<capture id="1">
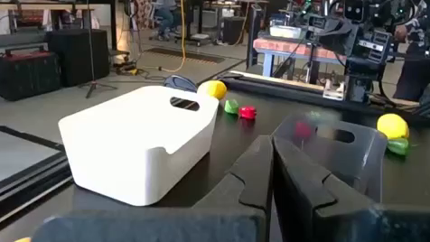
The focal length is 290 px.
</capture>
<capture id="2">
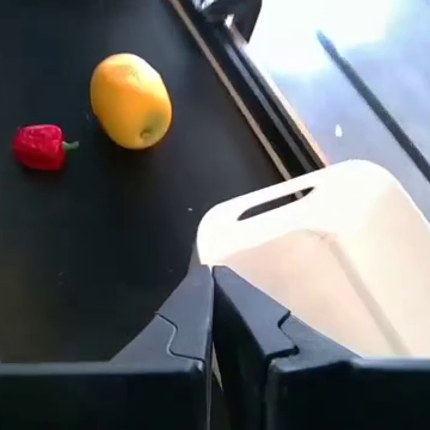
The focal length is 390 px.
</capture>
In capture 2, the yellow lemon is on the left.
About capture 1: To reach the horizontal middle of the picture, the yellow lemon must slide left.
